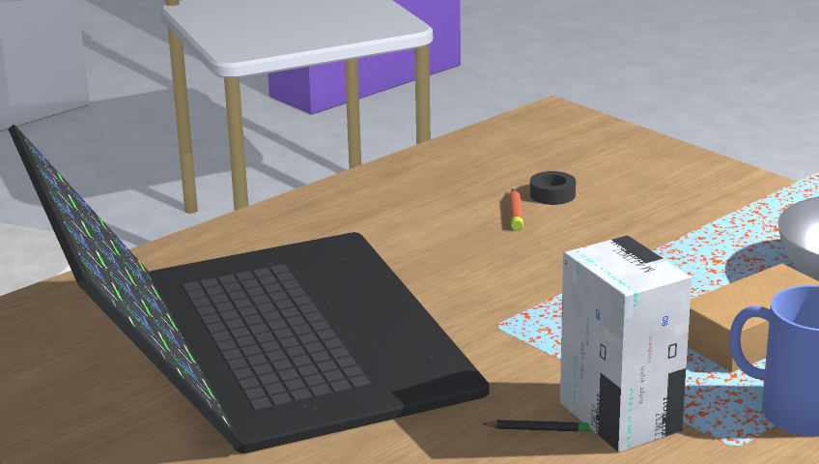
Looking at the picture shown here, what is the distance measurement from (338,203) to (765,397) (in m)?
0.615

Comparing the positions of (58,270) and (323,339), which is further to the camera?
(58,270)

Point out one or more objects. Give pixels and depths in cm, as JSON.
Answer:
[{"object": "marker", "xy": [515, 210], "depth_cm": 177.9}, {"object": "box", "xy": [624, 341], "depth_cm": 131.7}]

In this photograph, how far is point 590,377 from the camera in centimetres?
137.8

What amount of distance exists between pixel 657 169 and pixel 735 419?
1.816 ft

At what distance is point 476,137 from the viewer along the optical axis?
6.590ft

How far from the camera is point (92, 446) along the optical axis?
1.392 metres

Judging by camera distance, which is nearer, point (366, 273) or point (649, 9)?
point (366, 273)

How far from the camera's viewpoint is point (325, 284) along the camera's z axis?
5.352 ft

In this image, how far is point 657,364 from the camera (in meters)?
1.346

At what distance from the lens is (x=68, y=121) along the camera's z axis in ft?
12.701

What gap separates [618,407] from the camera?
1346 millimetres

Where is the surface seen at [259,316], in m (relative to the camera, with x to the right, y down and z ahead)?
(-0.149, 0.084, 1.571)

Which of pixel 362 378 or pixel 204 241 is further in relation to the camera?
pixel 204 241

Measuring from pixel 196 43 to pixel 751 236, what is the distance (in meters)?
1.502

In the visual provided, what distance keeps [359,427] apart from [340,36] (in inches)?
65.67

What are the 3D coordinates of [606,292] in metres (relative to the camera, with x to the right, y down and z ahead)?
(0.164, 0.050, 1.322)

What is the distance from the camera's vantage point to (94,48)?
171.39 inches
